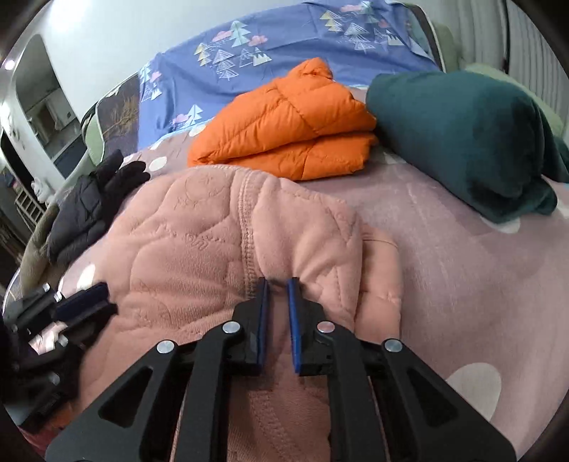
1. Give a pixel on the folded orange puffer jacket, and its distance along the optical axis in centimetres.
x=285, y=132, 21.8 cm
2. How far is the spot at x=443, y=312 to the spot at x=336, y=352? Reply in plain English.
Just about 11.6 cm.
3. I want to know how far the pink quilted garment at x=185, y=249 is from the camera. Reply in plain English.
About 11.3 cm from the camera.
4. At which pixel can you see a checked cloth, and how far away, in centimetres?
This image doesn't seem to have a checked cloth in it.
